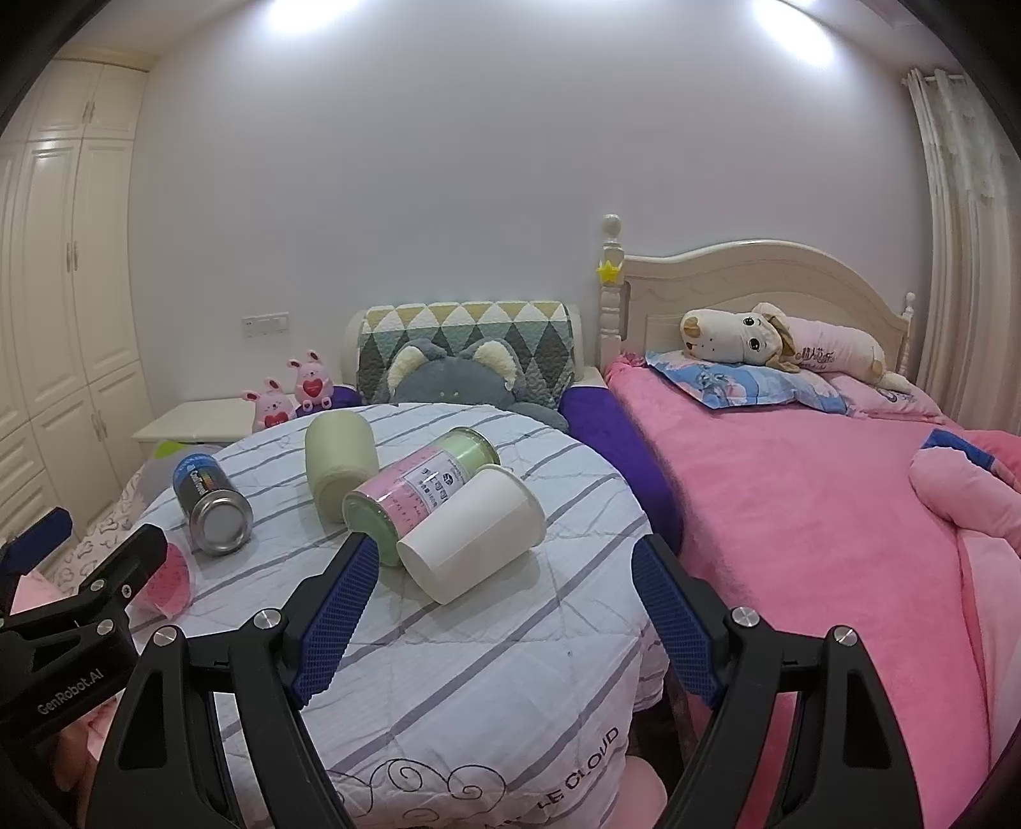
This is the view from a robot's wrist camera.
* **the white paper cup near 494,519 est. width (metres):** 0.056
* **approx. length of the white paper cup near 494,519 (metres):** 0.097
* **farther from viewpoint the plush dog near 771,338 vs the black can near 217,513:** plush dog
